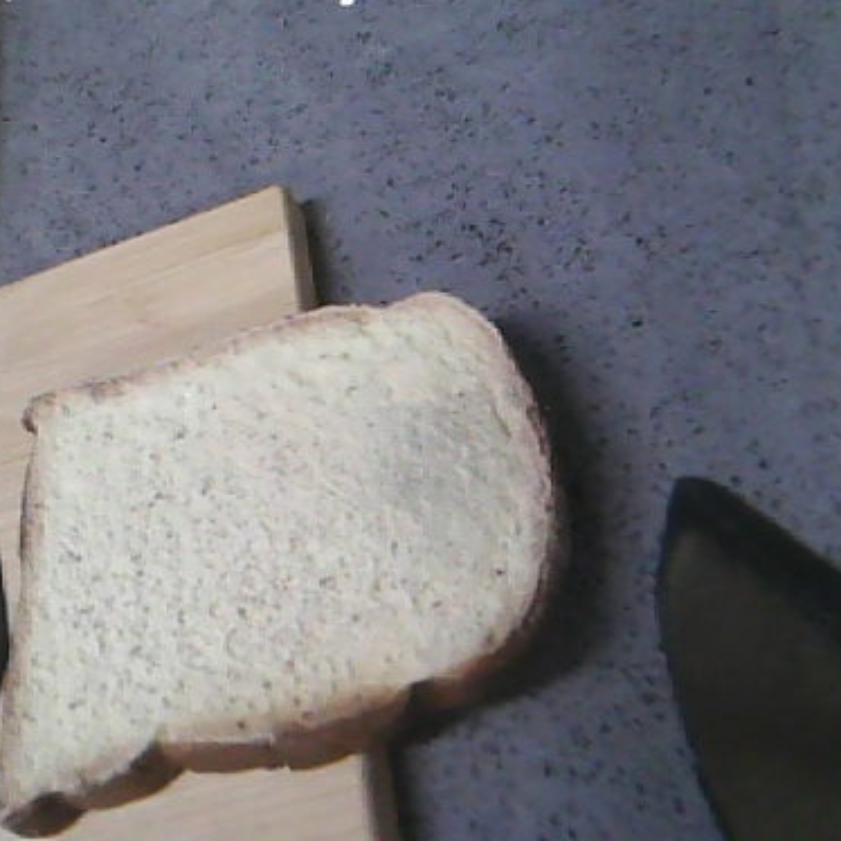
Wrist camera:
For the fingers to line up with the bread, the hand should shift 11 millimeters to the left.
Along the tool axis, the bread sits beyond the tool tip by 124 millimeters.
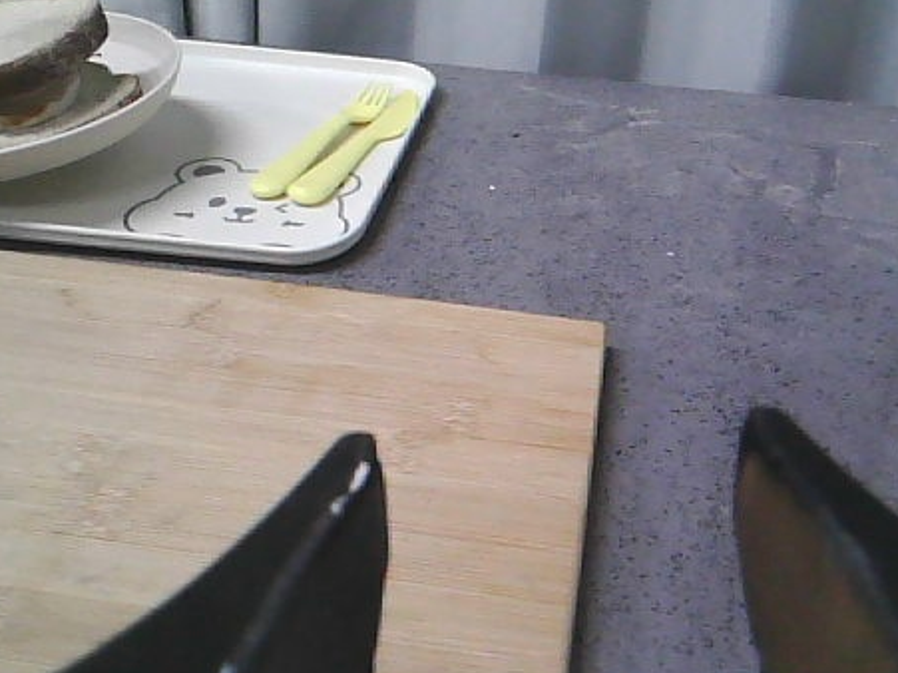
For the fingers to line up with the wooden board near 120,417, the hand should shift 162 millimeters to the left.
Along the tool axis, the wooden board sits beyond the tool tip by 217 millimeters.
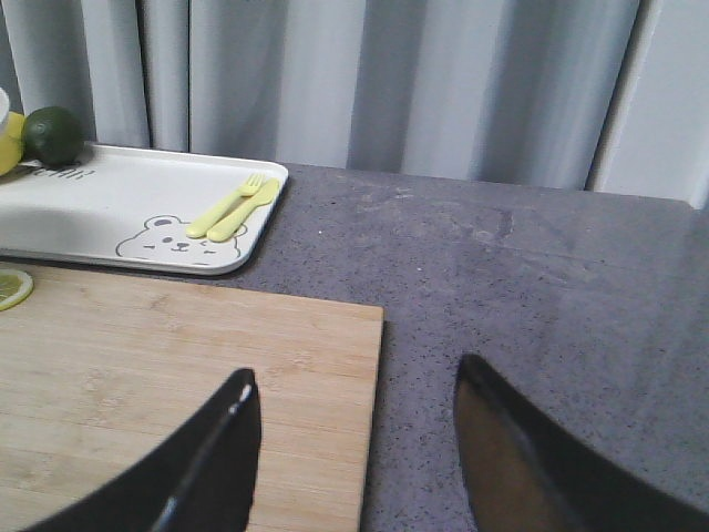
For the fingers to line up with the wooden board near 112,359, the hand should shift 163 millimeters to the left.
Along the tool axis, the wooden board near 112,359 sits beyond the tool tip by 217 millimeters.
